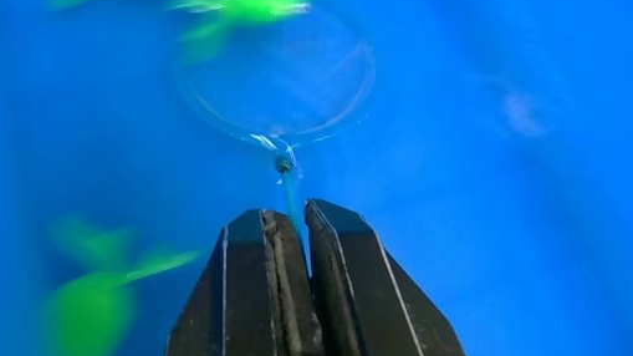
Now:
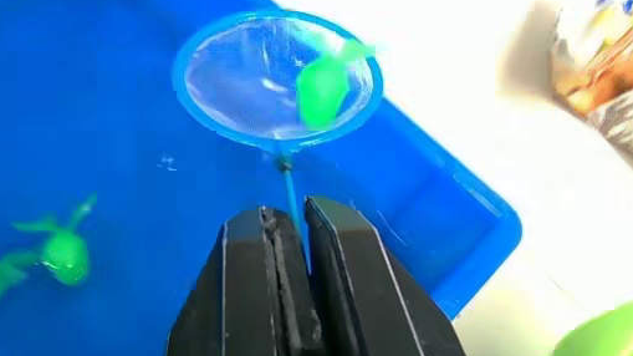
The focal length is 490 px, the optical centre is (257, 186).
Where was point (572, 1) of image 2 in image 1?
out of view
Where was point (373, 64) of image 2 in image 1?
out of view
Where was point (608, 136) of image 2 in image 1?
out of view
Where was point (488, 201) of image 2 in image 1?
out of view
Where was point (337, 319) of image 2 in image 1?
on the gripper
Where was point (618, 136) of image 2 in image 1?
out of view
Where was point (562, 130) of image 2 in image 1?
out of view
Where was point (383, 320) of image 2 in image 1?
on the gripper
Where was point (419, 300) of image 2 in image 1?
on the gripper
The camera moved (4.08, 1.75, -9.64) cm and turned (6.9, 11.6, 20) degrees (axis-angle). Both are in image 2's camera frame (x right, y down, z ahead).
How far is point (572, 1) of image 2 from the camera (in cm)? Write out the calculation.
In image 1: out of view, so can't triangulate
Depth by eye ≈ 34.0 cm
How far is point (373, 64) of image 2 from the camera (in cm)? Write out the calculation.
In image 1: out of view, so can't triangulate
Depth by eye ≈ 18.1 cm
